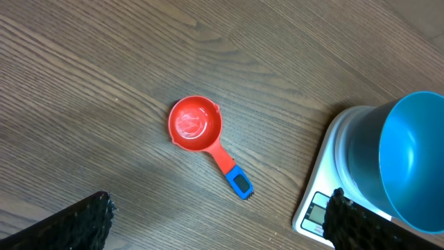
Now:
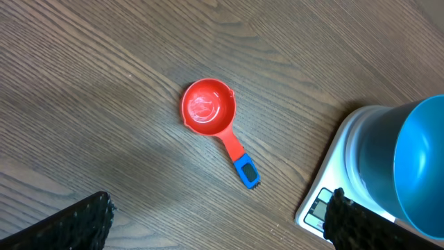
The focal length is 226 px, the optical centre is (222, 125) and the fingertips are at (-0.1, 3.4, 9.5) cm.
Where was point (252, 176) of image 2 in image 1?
[245, 186]
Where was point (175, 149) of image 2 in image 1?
[166, 167]
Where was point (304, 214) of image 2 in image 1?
[301, 220]
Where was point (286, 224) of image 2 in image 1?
[284, 231]
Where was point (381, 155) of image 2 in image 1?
[368, 153]
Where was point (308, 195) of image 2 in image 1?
[303, 200]
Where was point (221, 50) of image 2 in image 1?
[204, 66]
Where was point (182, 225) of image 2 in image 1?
[179, 242]
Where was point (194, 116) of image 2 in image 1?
[182, 133]
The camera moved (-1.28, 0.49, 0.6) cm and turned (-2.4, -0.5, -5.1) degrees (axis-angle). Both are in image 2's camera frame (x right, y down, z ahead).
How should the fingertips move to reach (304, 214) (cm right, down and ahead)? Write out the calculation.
In image 1: (301, 220)
Lens distortion: small, but there's too little parallax to triangulate reliably
Depth ≈ 30.4 cm
Right of the camera = (x − centre x) × depth / focal length = (304 − 222) × 30.4 / 226 = 11.0 cm
Down from the camera = (y − centre y) × depth / focal length = (214 − 125) × 30.4 / 226 = 12.0 cm
From the fingertips = (right, down, depth) − fingertips = (11.0, 12.0, 30.4) − (-0.1, 3.4, 9.5) = (11.1, 8.6, 20.9) cm
If I closed now, would that point be between the fingertips? no
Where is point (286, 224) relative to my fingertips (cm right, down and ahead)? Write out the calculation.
In image 1: (284, 231)
Lens distortion: small
Corrected for the turn = (284, 231) rotated by (2.4, 0.5, 5.1) degrees = (276, 225)
Shift in x = 276 − 286 = -10 px
Pixels from centre = 276 − 222 = 54 px
Depth = (focal length × move right − pixels from centre × move ahead) / shift = (226 × (-1.28) − 54 × 0.6) / (-10) = (-289.28 − 32.4) / (-10) = -321.68 / (-10) = 32.2 cm
Right of the camera = (x − centre x) × depth / focal length = (286 − 222) × 32.2 / 226 = 9.1 cm
Down from the camera = (y − centre y) × depth / focal length = (224 − 125) × 32.2 / 226 = 14.1 cm
From the fingertips = (right, down, depth) − fingertips = (9.1, 14.1, 32.2) − (-0.1, 3.4, 9.5) = (9.2, 10.7, 22.7) cm
If I closed now, would that point be between the fingertips? no
